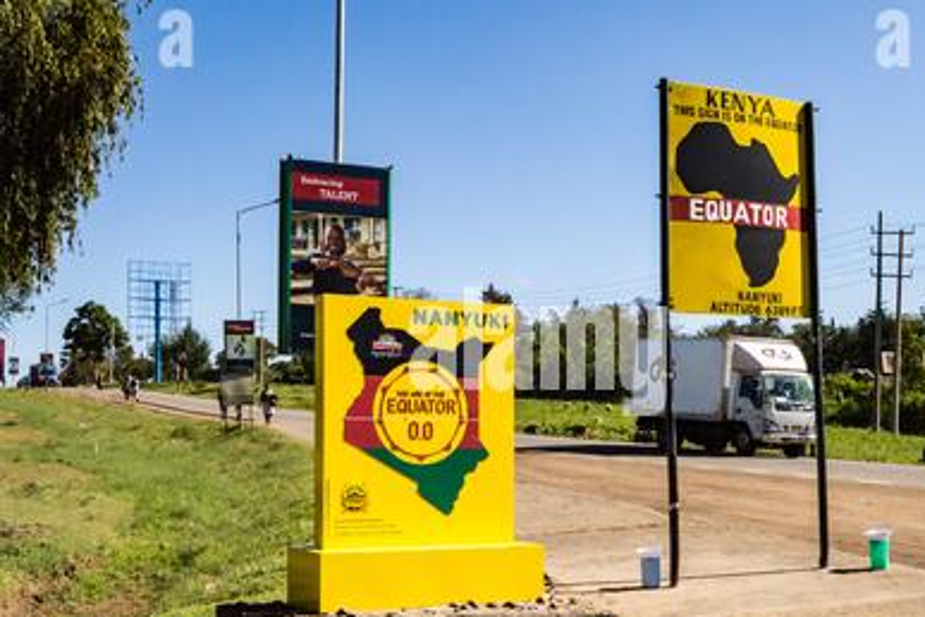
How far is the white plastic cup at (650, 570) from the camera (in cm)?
905.5
